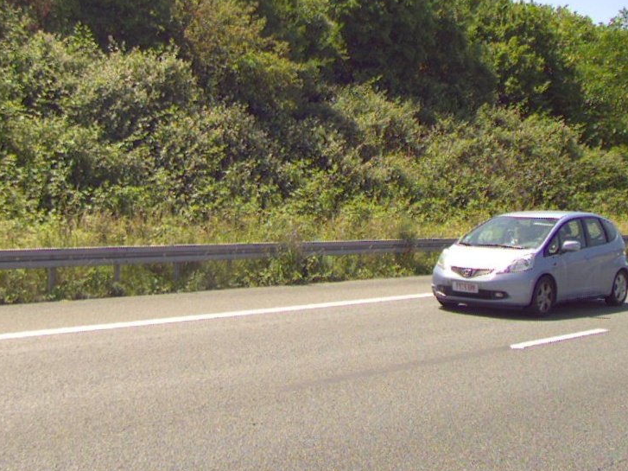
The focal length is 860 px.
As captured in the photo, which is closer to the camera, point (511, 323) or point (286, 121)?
point (511, 323)

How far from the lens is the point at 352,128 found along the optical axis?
28637mm

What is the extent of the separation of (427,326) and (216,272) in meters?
6.51

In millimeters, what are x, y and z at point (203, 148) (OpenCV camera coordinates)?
(-2813, -2120, 21445)

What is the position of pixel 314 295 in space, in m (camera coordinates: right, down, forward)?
(-0.01, 0.97, 14.59)

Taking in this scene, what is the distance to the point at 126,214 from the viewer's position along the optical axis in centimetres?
1787

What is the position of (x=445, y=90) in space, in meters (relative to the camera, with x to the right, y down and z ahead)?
(5.42, -5.90, 36.98)

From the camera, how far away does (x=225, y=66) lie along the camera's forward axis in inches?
985

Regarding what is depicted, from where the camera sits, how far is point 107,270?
14.8 meters

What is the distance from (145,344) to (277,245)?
27.8ft

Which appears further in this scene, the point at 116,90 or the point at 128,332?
the point at 116,90

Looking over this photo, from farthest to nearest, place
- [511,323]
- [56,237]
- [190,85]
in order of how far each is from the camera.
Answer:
1. [190,85]
2. [56,237]
3. [511,323]

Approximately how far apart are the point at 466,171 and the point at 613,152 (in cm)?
1374

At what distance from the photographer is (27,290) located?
13.4m

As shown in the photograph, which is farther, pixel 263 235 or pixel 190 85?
pixel 190 85

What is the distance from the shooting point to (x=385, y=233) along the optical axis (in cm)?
2098

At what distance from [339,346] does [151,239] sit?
24.6 feet

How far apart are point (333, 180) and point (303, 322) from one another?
1398 cm

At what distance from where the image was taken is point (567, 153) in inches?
1390

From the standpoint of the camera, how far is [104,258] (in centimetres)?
1447

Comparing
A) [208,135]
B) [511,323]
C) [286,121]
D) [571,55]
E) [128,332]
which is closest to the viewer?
[128,332]

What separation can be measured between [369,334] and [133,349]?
2.97m

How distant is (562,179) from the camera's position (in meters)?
34.3
